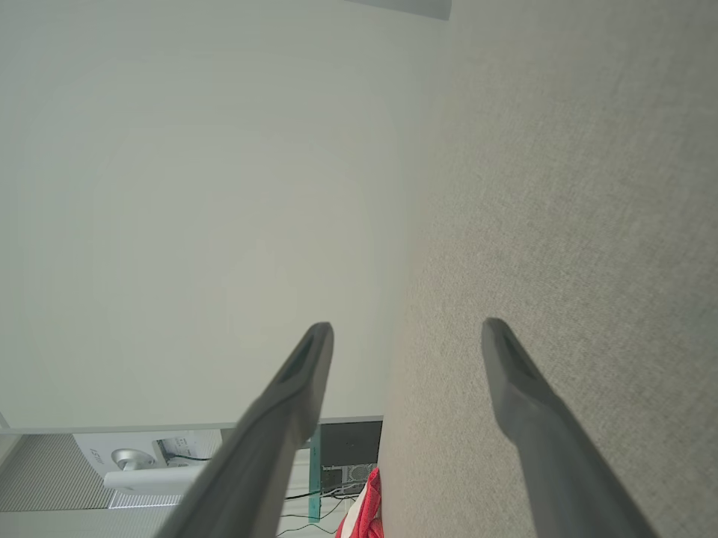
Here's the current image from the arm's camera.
Q: Which has the lower depth value, the spot at pixel (x=289, y=285) or the garment at (x=366, y=515)? Answer in a sentence.
A: Between the spot at pixel (x=289, y=285) and the garment at (x=366, y=515), the lens is nearest to the garment at (x=366, y=515).
Q: So how far is the spot at pixel (x=526, y=404) from the spot at pixel (x=289, y=285)? No need to be exact. Answer in a sentence.
A: The distance separating the spot at pixel (x=526, y=404) and the spot at pixel (x=289, y=285) is roughly 75 cm.
Q: Figure out whether the spot at pixel (x=690, y=217) or the spot at pixel (x=528, y=215) is nearer the camera. Answer in a sentence.
A: Of the two, the spot at pixel (x=528, y=215) and the spot at pixel (x=690, y=217), the one nearest the camera is the spot at pixel (x=690, y=217).
